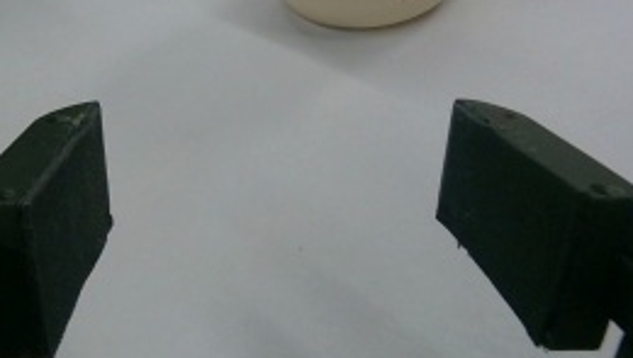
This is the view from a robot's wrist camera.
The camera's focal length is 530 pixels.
Taking depth into account, pixel (259, 183) and pixel (556, 252) are 14.5 centimeters apart.
The range from the camera to pixel (458, 327) is 17.1 centimeters.
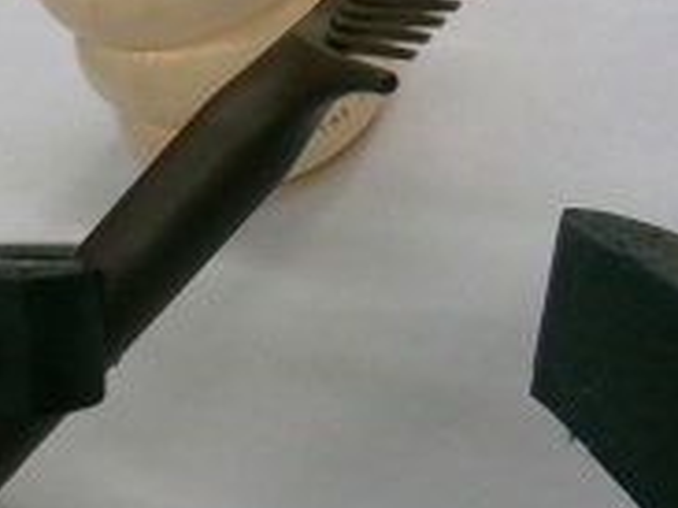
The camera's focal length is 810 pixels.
Taking depth into account, pixel (583, 406) and the comb at (227, 165) are 6.1 centimeters apart.
The range from the camera to the comb at (227, 165) is 12.7 centimeters.
